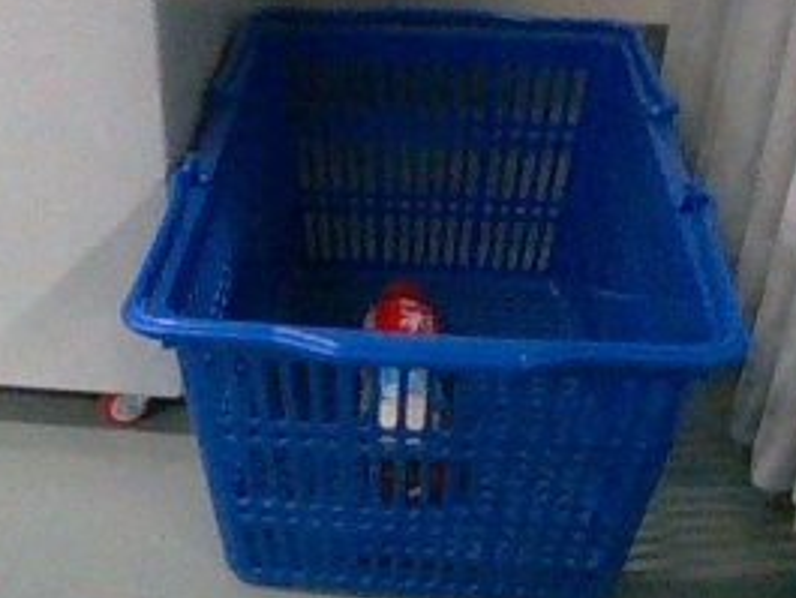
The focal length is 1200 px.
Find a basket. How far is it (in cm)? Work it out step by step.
Position in the image: (253, 347)
Opposite edges: (134, 285), (746, 327)
Size in the image = sqrt((746 - 134)^2 + (327 - 285)^2) = 613 px
Physical size ≈ 33.9 cm
Distance from the camera = focal length * physical size / size in the image = 1200 * 33.9 / 613 = 66.4 cm
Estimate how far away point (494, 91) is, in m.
1.01
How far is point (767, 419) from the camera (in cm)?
83.9
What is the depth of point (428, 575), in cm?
80.0
